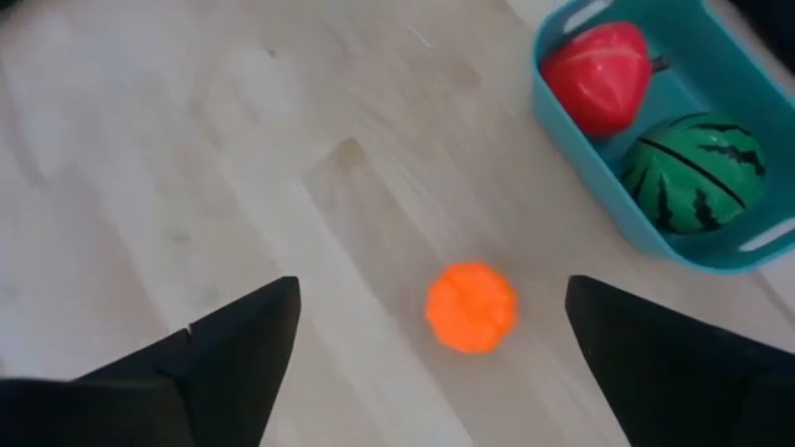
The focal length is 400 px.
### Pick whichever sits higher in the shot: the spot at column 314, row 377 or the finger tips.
the finger tips

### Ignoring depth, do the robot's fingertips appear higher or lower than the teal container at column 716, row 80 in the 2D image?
lower

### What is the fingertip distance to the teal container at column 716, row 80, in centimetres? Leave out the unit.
23.2

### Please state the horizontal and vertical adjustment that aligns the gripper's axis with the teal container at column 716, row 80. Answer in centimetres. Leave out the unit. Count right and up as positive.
(17.0, 5.7)

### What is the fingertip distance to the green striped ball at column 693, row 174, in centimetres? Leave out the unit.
16.2

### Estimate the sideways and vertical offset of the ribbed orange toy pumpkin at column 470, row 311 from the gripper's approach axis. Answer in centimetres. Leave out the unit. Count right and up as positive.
(2.8, -6.3)

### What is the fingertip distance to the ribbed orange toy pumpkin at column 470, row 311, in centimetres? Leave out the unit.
11.8

